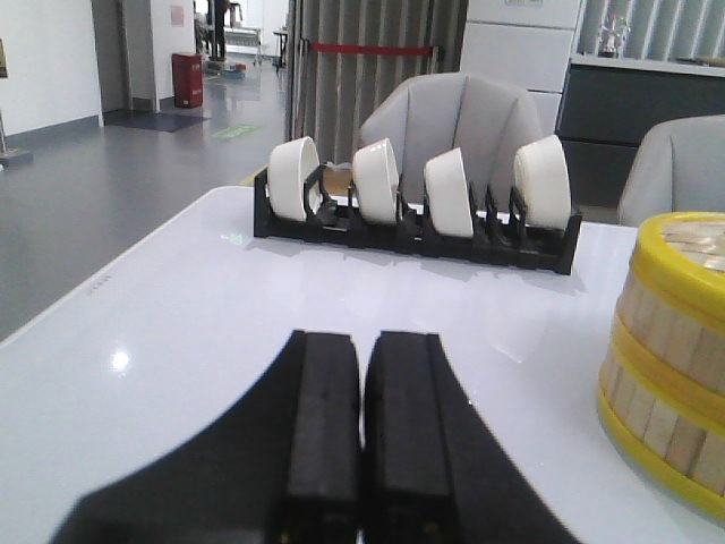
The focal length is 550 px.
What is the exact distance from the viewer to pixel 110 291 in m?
0.559

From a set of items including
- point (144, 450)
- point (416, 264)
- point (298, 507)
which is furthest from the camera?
point (416, 264)

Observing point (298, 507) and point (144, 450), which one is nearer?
point (298, 507)

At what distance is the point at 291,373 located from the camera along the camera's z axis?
9.7cm

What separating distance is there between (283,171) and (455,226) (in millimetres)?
226

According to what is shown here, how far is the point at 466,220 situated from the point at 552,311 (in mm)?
155

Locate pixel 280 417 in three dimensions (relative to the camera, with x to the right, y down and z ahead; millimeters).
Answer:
(-13, 26, 84)

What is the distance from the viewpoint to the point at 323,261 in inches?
26.30

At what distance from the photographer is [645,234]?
0.405 m

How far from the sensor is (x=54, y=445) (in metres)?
0.361

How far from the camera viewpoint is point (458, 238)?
702 millimetres

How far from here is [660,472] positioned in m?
0.366

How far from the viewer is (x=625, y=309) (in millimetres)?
409

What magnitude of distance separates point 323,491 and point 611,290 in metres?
0.653

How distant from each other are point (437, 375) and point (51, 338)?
47.0cm

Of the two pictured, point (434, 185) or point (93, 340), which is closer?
point (93, 340)

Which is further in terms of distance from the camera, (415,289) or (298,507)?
(415,289)

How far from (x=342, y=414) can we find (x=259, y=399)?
13mm

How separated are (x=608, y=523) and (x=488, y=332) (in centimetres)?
22.2

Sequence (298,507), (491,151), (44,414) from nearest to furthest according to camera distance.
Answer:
(298,507)
(44,414)
(491,151)

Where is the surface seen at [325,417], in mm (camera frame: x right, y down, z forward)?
(-6, 26, 86)

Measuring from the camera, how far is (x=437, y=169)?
27.14 inches

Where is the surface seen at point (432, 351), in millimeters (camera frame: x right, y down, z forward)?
(13, 20, 106)
